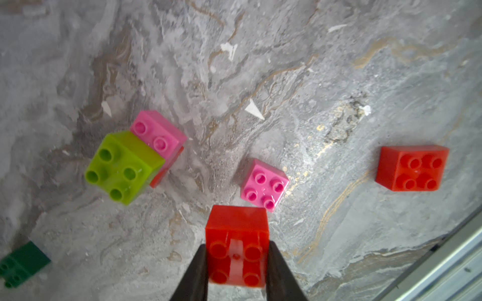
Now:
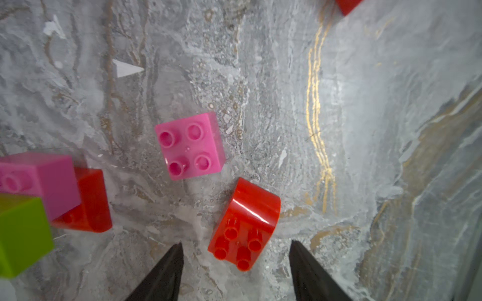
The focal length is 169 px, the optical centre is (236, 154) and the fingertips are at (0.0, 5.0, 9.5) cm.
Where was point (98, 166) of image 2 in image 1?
[184, 144]
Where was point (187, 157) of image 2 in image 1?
[263, 196]
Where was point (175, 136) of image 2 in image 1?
[267, 181]
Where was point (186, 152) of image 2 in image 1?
[264, 193]
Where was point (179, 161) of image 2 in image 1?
[257, 194]
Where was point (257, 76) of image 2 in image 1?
[319, 174]
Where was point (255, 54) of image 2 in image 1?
[326, 163]
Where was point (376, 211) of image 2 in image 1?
[322, 279]
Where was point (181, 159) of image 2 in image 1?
[257, 193]
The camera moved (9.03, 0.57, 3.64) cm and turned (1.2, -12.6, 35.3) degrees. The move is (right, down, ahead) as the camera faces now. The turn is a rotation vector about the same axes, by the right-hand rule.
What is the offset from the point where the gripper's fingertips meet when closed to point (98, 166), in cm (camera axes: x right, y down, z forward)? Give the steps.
Same point in image 1: (184, 144)
Lens distortion: small
Without the rotation = (184, 144) rotated by (-1.2, 12.6, -35.3) degrees = (225, 167)
Shift in x = 225 - 98 = 127 px
Pixels from centre = 225 - 236 = -11 px
Depth = (focal length * move right - pixels from centre * move ahead) / shift = (169 * 9.03 - (-11) * 3.64) / 127 = (1526.07 - (-40.04)) / 127 = 1566.11 / 127 = 12.3 cm
Right of the camera = (x - centre x) * depth / focal length = (98 - 236) * 12.3 / 169 = -10.0 cm
Down from the camera = (y - centre y) * depth / focal length = (166 - 154) * 12.3 / 169 = 0.9 cm
From the fingertips = (right, down, depth) - fingertips = (-10.0, 0.9, 12.3) - (0.0, 5.0, 9.5) = (-10.0, -4.1, 2.8) cm
If I closed now, would that point be between the fingertips? no
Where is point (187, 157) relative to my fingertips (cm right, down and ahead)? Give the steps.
Same point in image 1: (263, 196)
Lens distortion: small
Without the rotation = (263, 196) rotated by (-1.2, 12.6, -35.3) degrees = (324, 166)
Shift in x = 324 - 187 = 137 px
Pixels from centre = 324 - 236 = 88 px
Depth = (focal length * move right - pixels from centre * move ahead) / shift = (169 * 9.03 - 88 * 3.64) / 137 = (1526.07 - 320.32) / 137 = 1205.75 / 137 = 8.8 cm
Right of the camera = (x - centre x) * depth / focal length = (187 - 236) * 8.8 / 169 = -2.6 cm
Down from the camera = (y - centre y) * depth / focal length = (157 - 154) * 8.8 / 169 = 0.2 cm
From the fingertips = (right, down, depth) - fingertips = (-2.6, 0.2, 8.8) - (0.0, 5.0, 9.5) = (-2.6, -4.8, -0.7) cm
If I closed now, would that point be between the fingertips? no
